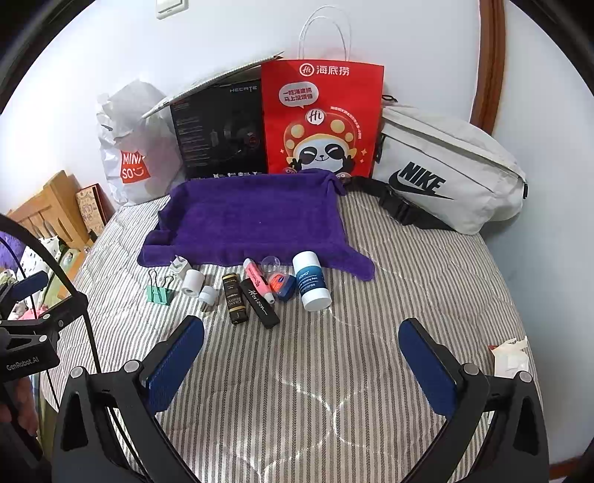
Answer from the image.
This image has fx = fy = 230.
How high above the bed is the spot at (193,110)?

It's 19.7 centimetres up.

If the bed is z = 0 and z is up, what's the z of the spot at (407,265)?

Its height is 0.0 centimetres.

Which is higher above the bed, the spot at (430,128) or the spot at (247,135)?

It's the spot at (430,128).

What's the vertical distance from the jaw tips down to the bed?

I'd estimate 14.5 centimetres.

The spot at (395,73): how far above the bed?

It's 26.9 centimetres up.

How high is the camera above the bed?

It's 26.5 centimetres up.

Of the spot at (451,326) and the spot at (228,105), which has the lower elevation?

It's the spot at (451,326).

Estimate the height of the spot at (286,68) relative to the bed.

It's 26.1 centimetres up.

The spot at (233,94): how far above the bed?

It's 21.6 centimetres up.

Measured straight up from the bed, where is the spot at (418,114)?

Its height is 19.2 centimetres.

